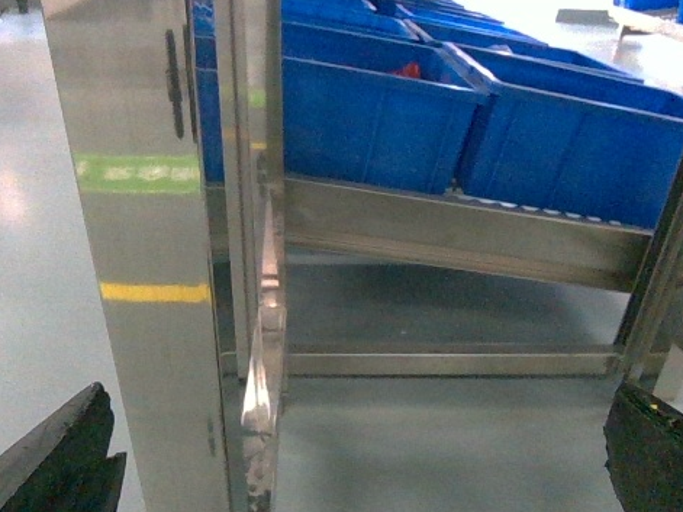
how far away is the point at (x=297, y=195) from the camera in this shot 81.9 cm
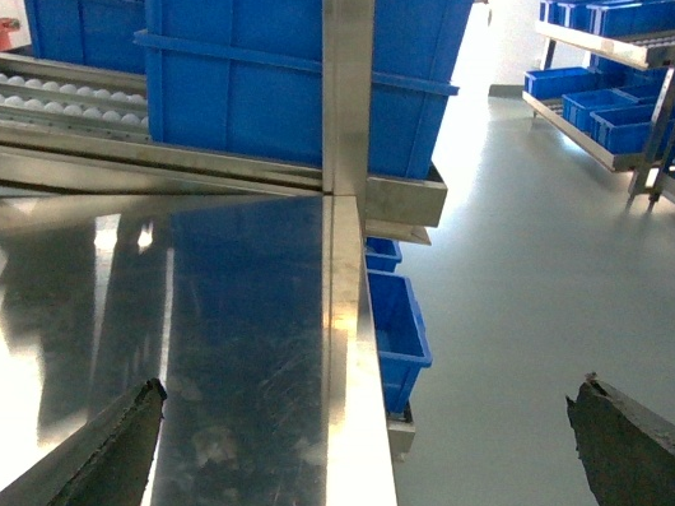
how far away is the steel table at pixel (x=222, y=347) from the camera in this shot 43.8 cm
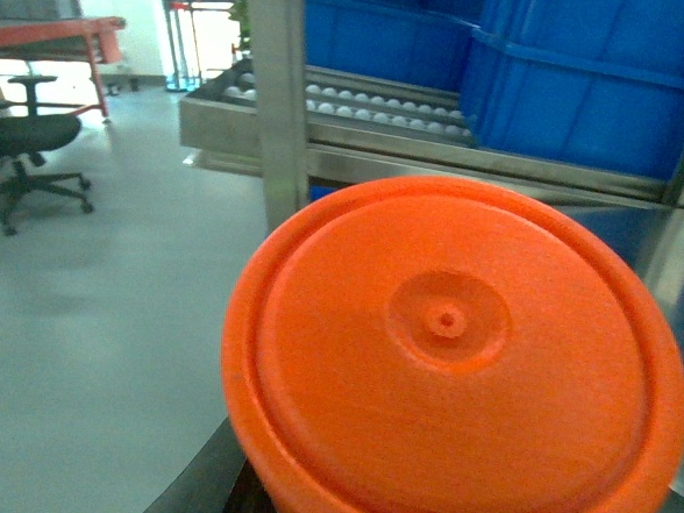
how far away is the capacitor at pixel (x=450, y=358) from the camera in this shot 6.4 cm
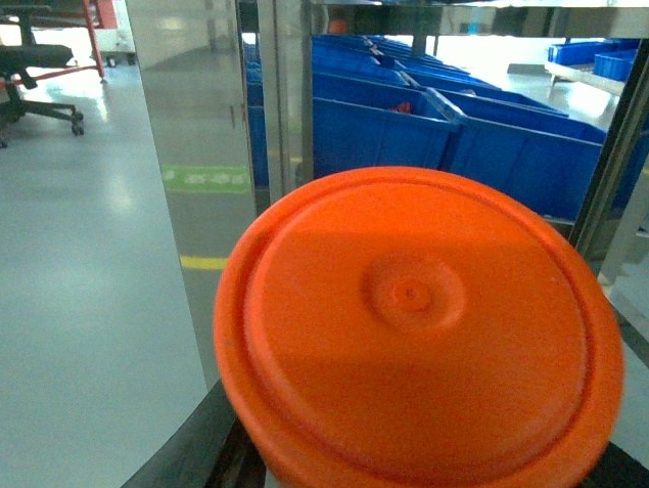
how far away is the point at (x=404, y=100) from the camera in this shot 106.1 cm
